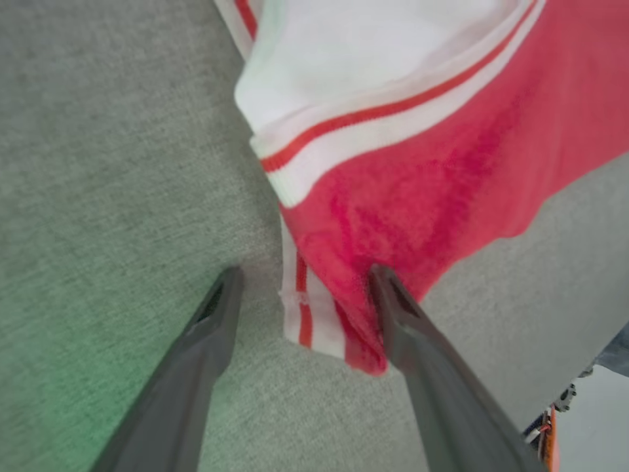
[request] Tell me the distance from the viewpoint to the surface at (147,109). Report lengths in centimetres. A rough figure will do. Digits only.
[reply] 9
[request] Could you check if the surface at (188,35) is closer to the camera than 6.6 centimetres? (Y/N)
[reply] N
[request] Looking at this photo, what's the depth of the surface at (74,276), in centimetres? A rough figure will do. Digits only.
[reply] 9
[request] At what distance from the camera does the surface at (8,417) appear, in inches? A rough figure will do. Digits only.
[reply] 4
